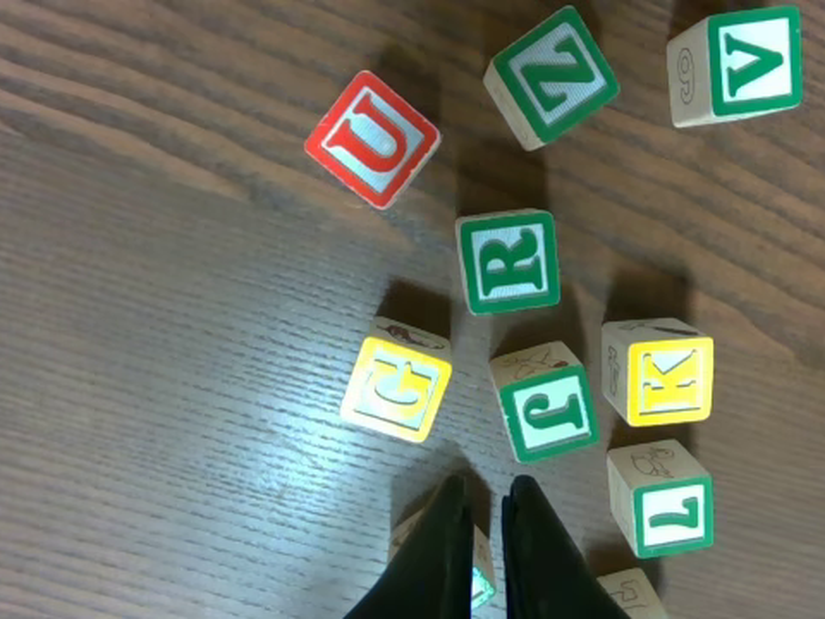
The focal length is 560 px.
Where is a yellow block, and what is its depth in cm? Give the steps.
Location: (401, 377)
Edge pixels: (351, 375), (439, 405)
Span in pixels = sqrt((439 - 351)^2 + (405 - 375)^2) = 93 px
True span: about 3.0 cm
Distance = focal length * true span / span in pixels = 560 * 3.0 / 93 = 18.1 cm
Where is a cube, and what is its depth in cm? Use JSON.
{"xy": [733, 57], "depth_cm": 17.0}
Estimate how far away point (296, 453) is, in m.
0.215
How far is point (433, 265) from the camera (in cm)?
20.5
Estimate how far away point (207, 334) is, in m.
0.202
